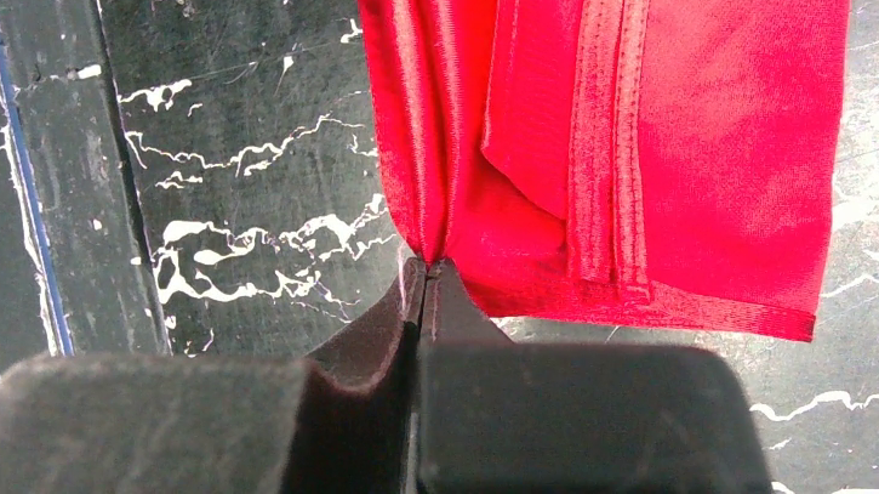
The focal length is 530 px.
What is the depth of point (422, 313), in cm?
10.0
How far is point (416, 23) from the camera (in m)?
0.150
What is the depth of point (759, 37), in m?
0.165
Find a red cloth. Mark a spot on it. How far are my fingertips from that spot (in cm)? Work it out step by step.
Where the fingertips would meet: pixel (427, 270), depth ≈ 14.9 cm
Red cloth: pixel (606, 45), depth ≈ 16.9 cm
Ahead = object depth - fingertip depth = 16.9 - 14.9 = 2.0 cm
Right of the fingertips ≈ 5.7 cm
Down from the fingertips ≈ -7.0 cm
Distance = √(ahead² + right² + down²) = √(2.0² + 5.7² + (-7.0)²) = 9.2 cm
